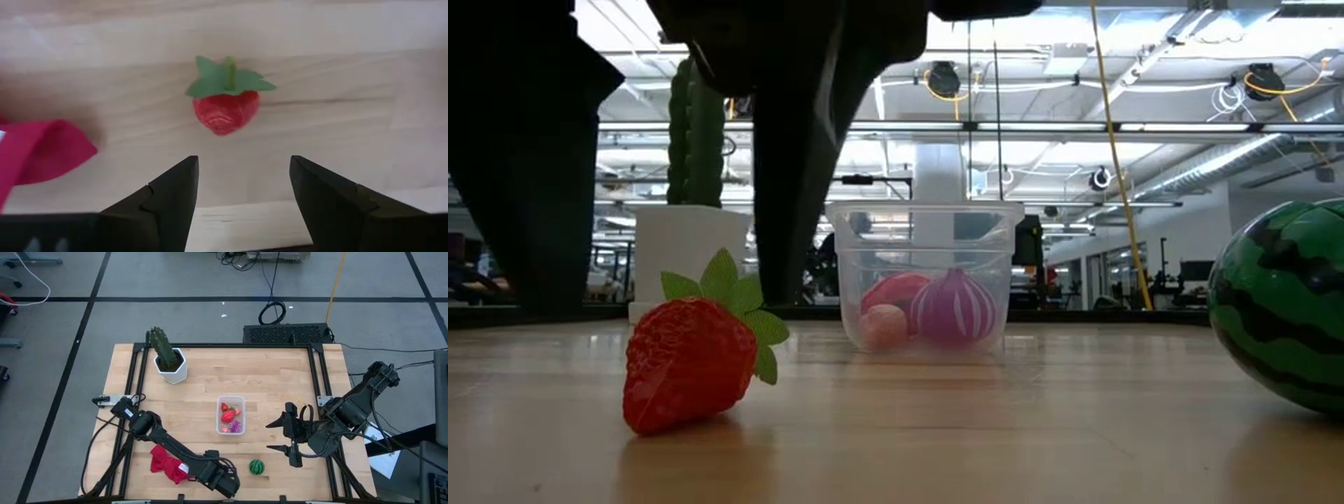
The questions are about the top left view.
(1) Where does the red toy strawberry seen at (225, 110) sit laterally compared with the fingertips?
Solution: 0.010 m to the left
